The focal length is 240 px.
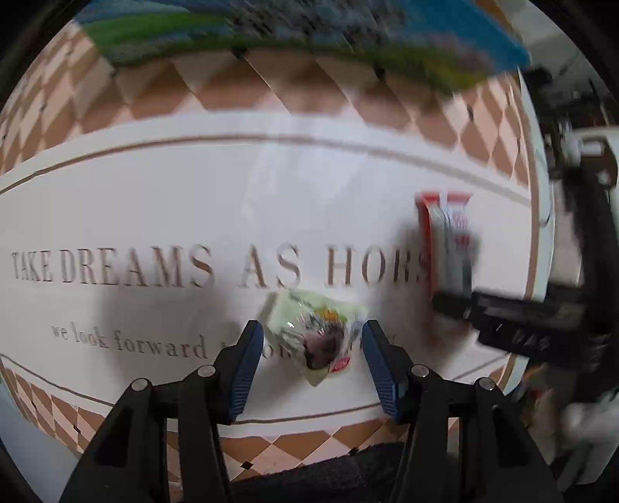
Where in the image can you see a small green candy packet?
[315, 333]

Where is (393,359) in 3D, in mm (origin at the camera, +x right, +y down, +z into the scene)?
(32, 37, 83)

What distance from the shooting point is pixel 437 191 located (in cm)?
17.1

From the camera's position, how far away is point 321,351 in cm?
14.3

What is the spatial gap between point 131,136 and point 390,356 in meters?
0.201

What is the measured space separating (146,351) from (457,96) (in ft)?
1.195

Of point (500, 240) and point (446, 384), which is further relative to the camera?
point (500, 240)

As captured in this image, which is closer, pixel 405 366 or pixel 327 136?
pixel 405 366

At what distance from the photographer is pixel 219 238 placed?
140 mm

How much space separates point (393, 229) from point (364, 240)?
2.5 centimetres

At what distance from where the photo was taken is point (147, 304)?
13.3cm

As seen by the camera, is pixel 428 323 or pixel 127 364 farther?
pixel 428 323

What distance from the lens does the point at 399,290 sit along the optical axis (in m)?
0.174

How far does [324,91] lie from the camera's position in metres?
0.141

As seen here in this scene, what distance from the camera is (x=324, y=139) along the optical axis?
0.146 m

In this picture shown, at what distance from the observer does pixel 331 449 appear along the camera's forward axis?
0.191m

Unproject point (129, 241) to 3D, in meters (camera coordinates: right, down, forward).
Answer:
(-0.121, -0.014, 0.125)

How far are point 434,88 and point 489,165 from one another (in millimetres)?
99
